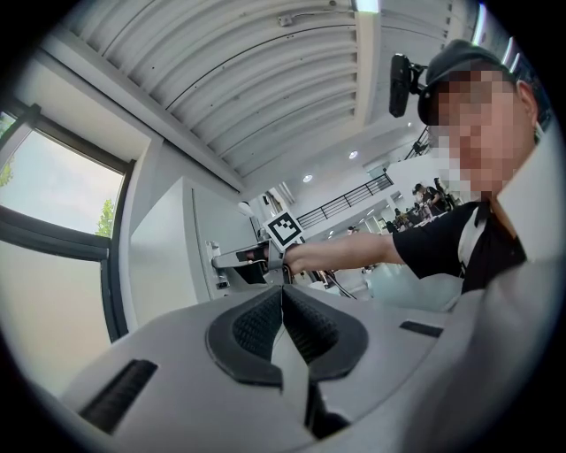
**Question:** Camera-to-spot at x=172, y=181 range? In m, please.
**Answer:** About 0.77 meters.

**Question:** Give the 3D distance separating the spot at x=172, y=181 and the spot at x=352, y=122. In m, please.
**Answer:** My estimate is 2.19 meters.

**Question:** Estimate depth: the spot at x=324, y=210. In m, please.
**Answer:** Close to 6.99 meters.

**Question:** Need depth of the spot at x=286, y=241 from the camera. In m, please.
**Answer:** Around 0.25 meters.

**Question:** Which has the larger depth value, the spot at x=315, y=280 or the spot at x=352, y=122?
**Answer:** The spot at x=315, y=280 is more distant.

